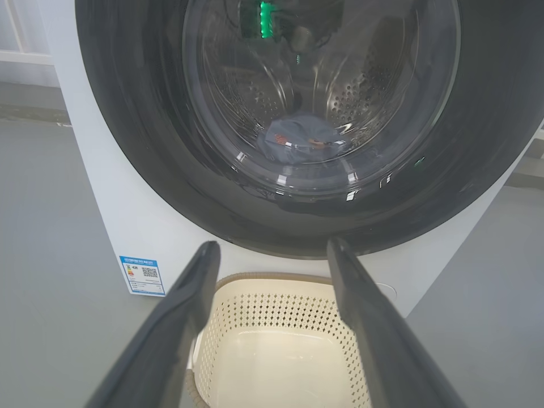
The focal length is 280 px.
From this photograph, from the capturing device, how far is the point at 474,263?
756 mm

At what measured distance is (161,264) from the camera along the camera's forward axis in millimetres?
521

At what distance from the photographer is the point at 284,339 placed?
20.64 inches

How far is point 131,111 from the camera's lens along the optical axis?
32.3 cm

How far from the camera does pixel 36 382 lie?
409 mm

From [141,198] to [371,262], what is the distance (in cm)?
39.1

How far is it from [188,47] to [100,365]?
485mm

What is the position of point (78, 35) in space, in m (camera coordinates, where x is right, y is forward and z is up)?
(-0.190, 0.266, 0.166)

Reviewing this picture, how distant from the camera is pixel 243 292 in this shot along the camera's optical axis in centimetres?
50.7

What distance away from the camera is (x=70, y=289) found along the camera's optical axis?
0.536 m

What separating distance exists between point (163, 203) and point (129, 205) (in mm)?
57

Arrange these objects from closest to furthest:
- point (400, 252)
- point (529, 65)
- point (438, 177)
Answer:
point (529, 65) → point (438, 177) → point (400, 252)

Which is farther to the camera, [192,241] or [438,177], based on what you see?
[192,241]

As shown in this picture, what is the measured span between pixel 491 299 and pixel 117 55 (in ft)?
2.900

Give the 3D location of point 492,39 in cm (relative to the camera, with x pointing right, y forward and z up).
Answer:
(21.0, 24.4, 15.7)

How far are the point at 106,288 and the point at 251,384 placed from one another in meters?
0.332

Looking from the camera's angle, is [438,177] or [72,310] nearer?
[438,177]

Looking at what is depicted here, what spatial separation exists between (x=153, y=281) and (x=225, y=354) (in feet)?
0.638

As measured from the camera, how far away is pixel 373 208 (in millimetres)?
378

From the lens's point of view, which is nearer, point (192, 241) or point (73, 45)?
point (73, 45)

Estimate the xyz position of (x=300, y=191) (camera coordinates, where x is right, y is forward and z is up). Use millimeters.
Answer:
(43, 405, 17)

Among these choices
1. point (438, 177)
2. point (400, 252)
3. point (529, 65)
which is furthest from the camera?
point (400, 252)

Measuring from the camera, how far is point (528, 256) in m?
0.815
